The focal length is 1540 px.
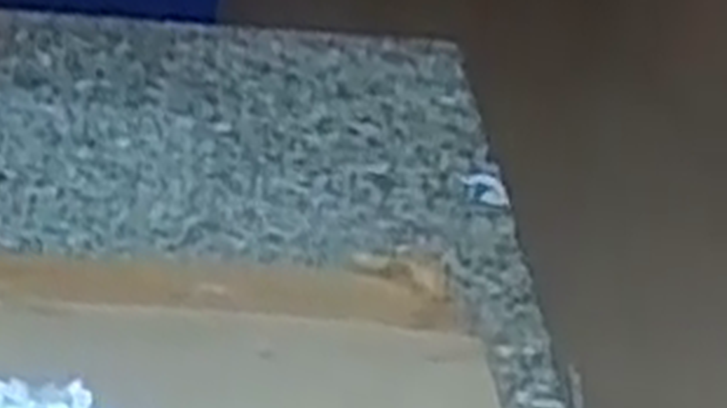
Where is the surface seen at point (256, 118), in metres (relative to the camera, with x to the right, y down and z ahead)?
(-0.056, -0.045, 0.806)

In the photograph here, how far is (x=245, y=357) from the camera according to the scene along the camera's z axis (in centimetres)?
54.9

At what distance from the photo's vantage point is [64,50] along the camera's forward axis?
2.899ft

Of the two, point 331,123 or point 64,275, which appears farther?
point 331,123

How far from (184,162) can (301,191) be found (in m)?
0.06

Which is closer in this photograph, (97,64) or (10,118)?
(10,118)

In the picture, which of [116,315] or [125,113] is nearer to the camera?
[116,315]

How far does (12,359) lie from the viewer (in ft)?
1.80

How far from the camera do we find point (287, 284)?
61.5cm

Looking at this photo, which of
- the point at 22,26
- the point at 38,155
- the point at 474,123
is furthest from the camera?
the point at 22,26

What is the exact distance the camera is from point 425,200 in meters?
0.72

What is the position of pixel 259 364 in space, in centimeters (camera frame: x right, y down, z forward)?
(-3.7, 5.7, 54.8)

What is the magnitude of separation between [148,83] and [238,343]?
0.32m

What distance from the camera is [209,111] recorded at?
81.2cm

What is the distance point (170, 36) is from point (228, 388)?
0.42 meters

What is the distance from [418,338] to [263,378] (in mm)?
63

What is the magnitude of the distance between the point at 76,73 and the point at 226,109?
0.320ft

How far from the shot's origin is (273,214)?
0.69 meters

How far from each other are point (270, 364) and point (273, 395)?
0.01 metres

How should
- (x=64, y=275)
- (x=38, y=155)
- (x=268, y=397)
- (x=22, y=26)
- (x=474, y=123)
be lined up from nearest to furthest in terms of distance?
(x=268, y=397) < (x=64, y=275) < (x=38, y=155) < (x=474, y=123) < (x=22, y=26)

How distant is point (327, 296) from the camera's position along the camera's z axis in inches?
23.69

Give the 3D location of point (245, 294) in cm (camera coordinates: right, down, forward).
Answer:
(-4.7, 3.5, 60.3)

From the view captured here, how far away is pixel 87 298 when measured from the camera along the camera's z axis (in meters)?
0.58
